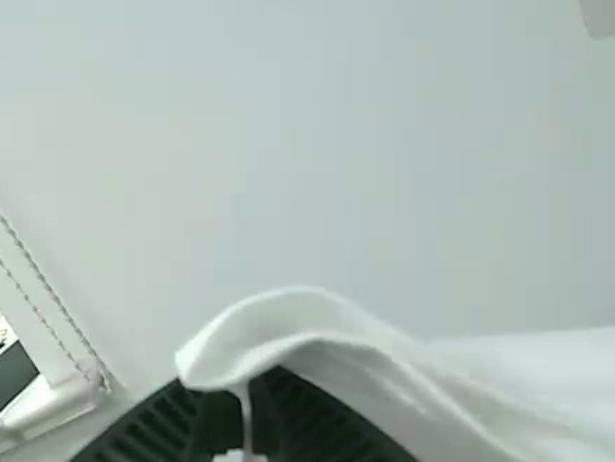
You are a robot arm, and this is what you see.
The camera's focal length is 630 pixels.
Query: Along the viewing direction, how far away is the surface at column 260, row 21? Give it in m. A rough figure will do. Just the number.
Result: 0.52
Query: Along the viewing direction, how far away is the surface at column 48, row 88? Give it in m. A rough figure will do. Just the number.
Result: 0.54
Query: Along the viewing direction, how far away is the surface at column 116, row 23? Give it in m. A rough figure will do. Just the number.
Result: 0.52
Query: Along the viewing direction, how far away is the surface at column 28, row 10? Give it in m. A rough figure will do. Just the number.
Result: 0.52
Query: Along the viewing direction, how far away is the surface at column 530, row 84? Give it in m. A rough figure will do. Just the number.
Result: 0.54
